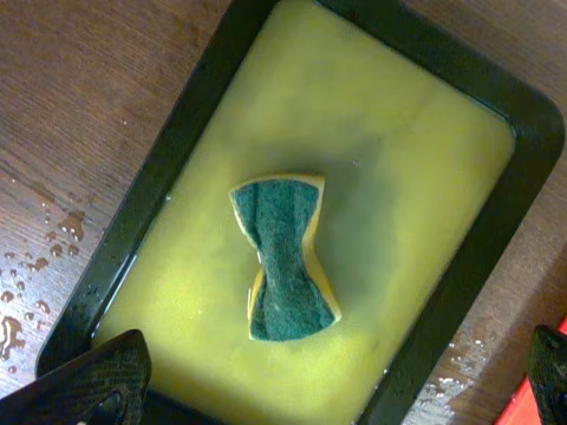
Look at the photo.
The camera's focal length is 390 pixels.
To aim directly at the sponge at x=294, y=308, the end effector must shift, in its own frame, down.
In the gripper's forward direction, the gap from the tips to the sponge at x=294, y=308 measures 9.8 centimeters.
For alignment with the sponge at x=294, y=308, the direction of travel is left.
